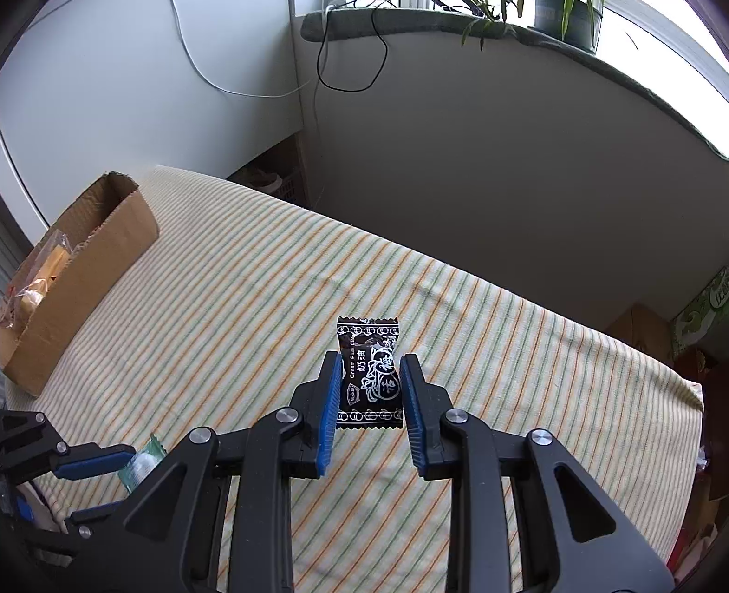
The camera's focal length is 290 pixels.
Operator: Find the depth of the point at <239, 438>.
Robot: Roughly 2.9 inches.
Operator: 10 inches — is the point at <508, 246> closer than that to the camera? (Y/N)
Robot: N.
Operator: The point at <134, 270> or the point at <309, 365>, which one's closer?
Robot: Should be the point at <309, 365>.
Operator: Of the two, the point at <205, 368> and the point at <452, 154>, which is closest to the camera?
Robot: I'd say the point at <205, 368>.
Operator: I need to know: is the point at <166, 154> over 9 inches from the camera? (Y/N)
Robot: Y.
